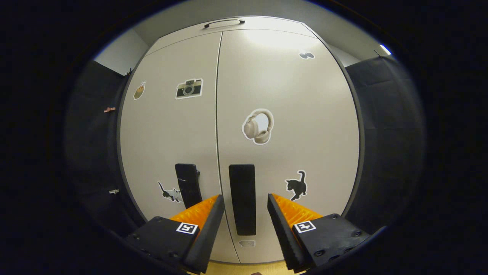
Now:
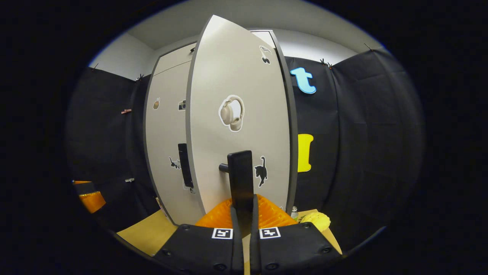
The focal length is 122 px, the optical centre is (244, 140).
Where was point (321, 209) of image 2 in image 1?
hidden
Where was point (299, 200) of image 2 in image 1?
hidden
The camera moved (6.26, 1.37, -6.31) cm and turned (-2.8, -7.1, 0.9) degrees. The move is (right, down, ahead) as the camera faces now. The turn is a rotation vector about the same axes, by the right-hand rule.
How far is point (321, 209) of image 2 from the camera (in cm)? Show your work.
Match in image 1: hidden, so can't triangulate
Depth ≈ 79.7 cm
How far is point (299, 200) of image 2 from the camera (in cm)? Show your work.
Match in image 1: hidden, so can't triangulate
Depth ≈ 80.8 cm
